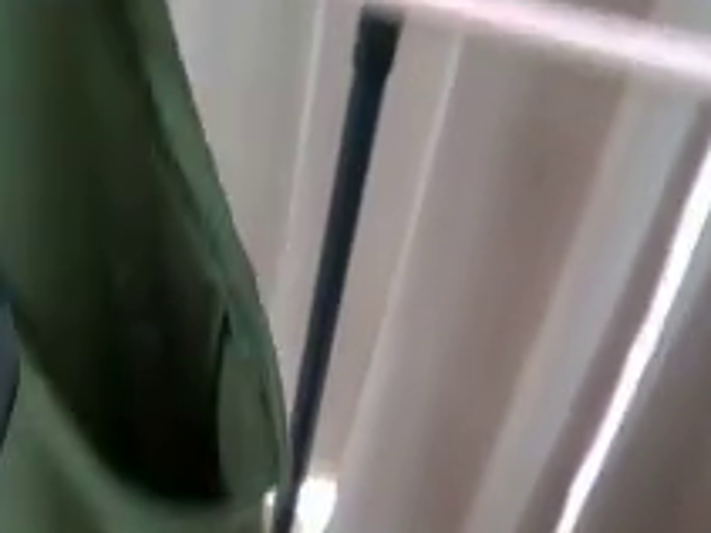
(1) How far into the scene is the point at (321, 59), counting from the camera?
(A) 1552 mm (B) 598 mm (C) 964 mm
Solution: C
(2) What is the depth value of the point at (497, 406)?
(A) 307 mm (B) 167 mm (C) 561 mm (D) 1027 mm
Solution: D
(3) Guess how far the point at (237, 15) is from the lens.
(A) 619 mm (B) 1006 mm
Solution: B
